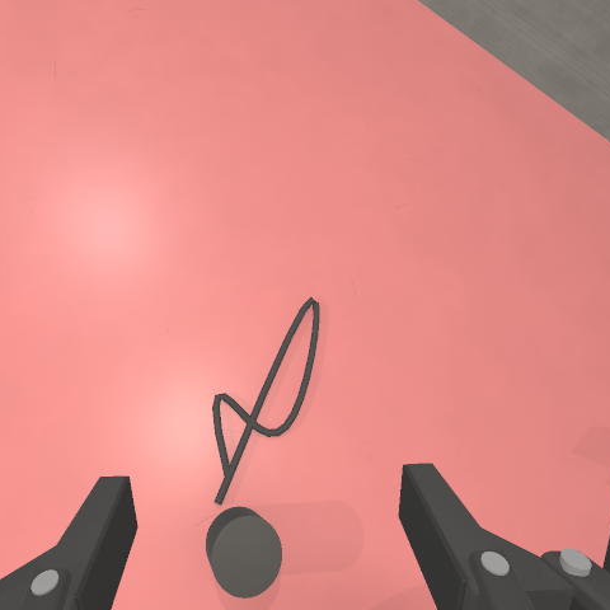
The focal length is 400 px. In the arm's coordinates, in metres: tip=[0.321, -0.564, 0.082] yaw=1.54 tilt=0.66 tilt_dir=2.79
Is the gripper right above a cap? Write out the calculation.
Cap: pixel (243, 552)
Going straight down, the gripper lands at: (207, 462)
Gap right in the picture: about 0.015 m
Gap up in the picture: about -0.043 m
Picture right, in the arm's axes = (cos(yaw), sin(yaw)) = (cos(1.54), sin(1.54)) = (0.031, 1.000)
Picture up, in the arm's axes = (-sin(yaw), cos(yaw)) = (-1.000, 0.031)
Move = gap right * picture right + gap up * picture up = 0.015 * (0.031, 1.000) + (-0.043) * (-1.000, 0.031) = (0.043, 0.014) m
Target = tip + move = (0.321, -0.564) + (0.043, 0.014) = (0.364, -0.550) m
Distance to move = sqrt(0.043^2 + 0.014^2) = 0.045 m
Lined up (within 0.02 m)? 0.045 >= 0.02, so no
